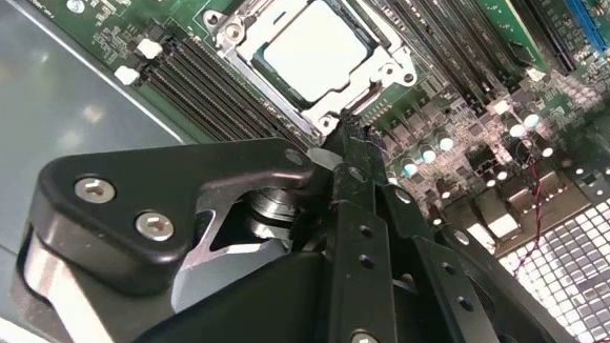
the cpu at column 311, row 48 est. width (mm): 43
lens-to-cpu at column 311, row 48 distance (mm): 215
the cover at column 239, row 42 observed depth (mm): 216
